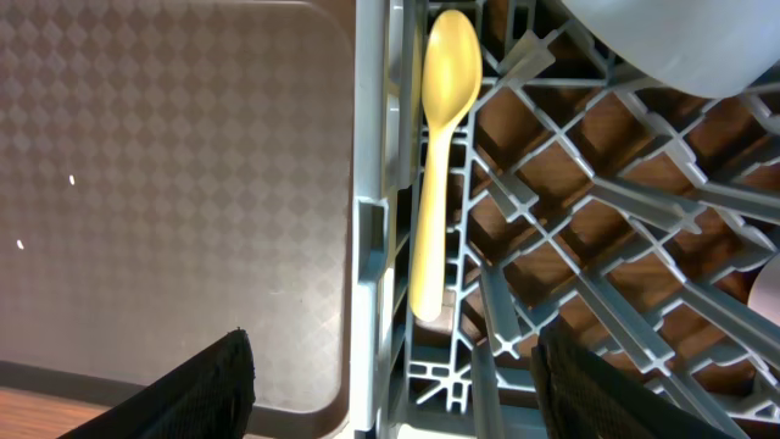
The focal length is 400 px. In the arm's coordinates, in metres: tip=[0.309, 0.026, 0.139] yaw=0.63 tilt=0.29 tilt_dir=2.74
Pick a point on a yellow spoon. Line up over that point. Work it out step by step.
Yellow spoon: pixel (453, 56)
Where the gripper would land: (421, 242)
Error right in the image ~ 0.014 m
Error up in the image ~ 0.092 m
Image right, in the arm's axes = (cos(yaw), sin(yaw)) = (cos(0.63), sin(0.63)) = (0.808, 0.589)
Image up, in the arm's axes = (-sin(yaw), cos(yaw)) = (-0.589, 0.808)
Move = error right * image right + error up * image up = 0.014 * (0.808, 0.589) + 0.092 * (-0.589, 0.808) = (-0.043, 0.083) m
Target = tip + move = (0.309, 0.026) + (-0.043, 0.083) = (0.266, 0.109) m
Distance to move = sqrt((-0.043)**2 + 0.083**2) = 0.093 m
Lined up before moving (within 0.02 m)? 0.093 >= 0.02, so no
